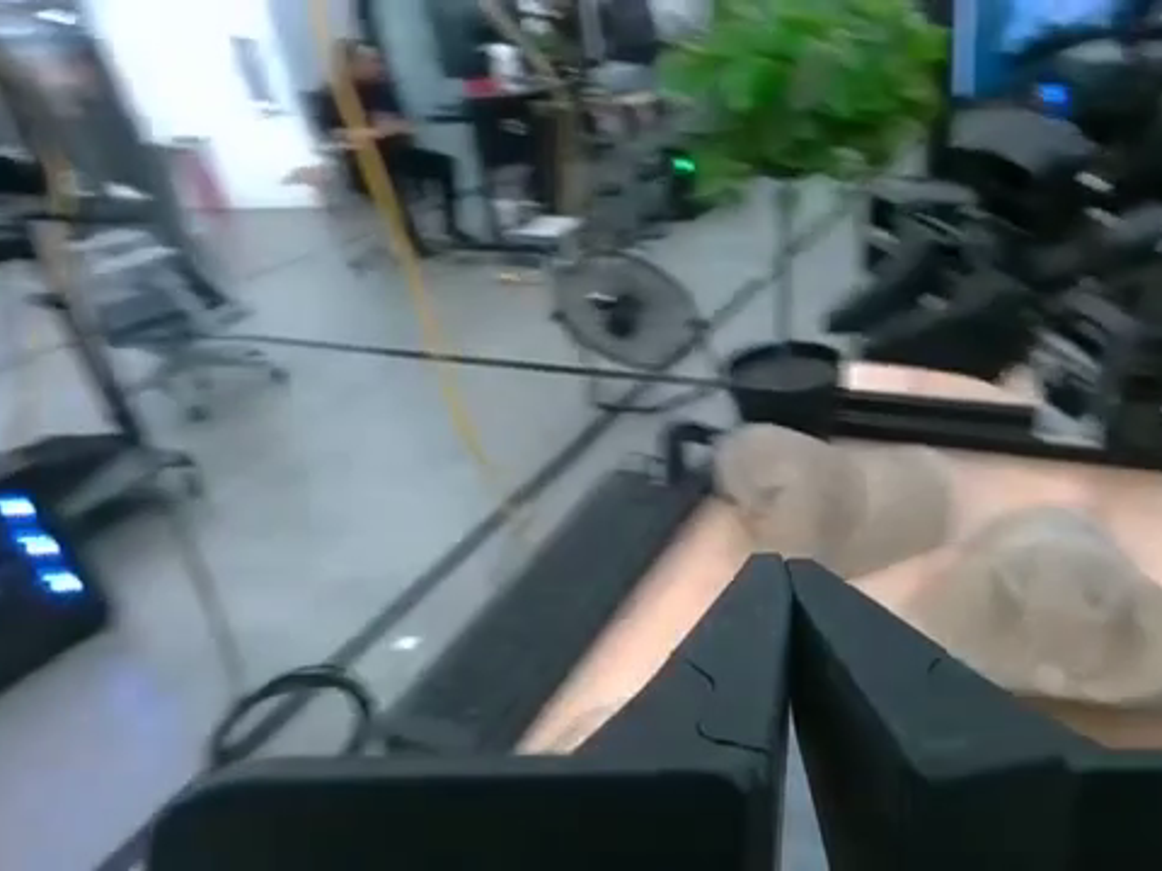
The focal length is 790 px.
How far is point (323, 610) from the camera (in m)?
2.090
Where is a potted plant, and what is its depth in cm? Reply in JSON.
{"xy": [804, 76], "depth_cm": 53.7}
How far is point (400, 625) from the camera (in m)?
2.008
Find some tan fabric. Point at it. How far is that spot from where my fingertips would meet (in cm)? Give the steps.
Where the fingertips would meet: pixel (773, 581), depth ≈ 11.0 cm
Tan fabric: pixel (1047, 613), depth ≈ 45.7 cm
Ahead = object depth - fingertip depth = 45.7 - 11.0 = 34.7 cm
Right of the fingertips ≈ 19.2 cm
Down from the fingertips ≈ 8.0 cm
Total distance = √(ahead² + right² + down²) = √(34.7² + 19.2² + 8.0²) = 40.5 cm
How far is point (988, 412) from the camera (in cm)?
80.8
